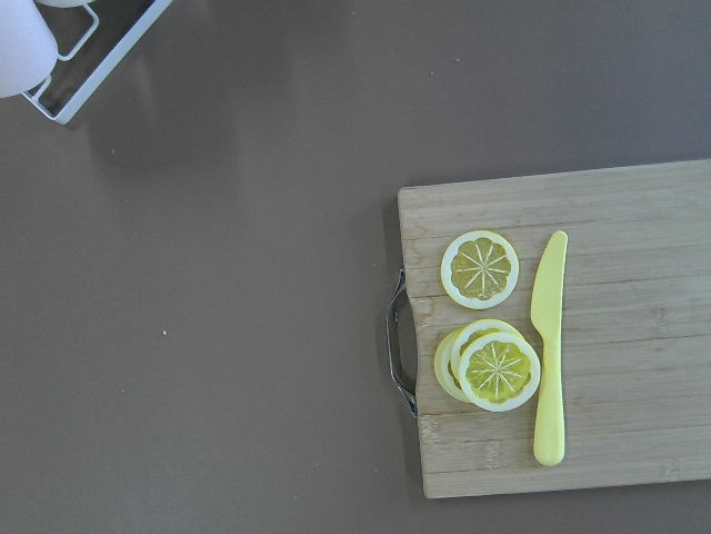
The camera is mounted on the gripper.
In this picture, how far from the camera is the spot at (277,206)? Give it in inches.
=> Looks like 16.3 in.
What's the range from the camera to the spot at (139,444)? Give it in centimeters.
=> Depth: 41.6 cm.
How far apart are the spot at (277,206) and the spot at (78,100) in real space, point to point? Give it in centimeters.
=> About 18.3 cm apart.
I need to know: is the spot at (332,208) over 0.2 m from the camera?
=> yes
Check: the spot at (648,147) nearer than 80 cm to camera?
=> yes
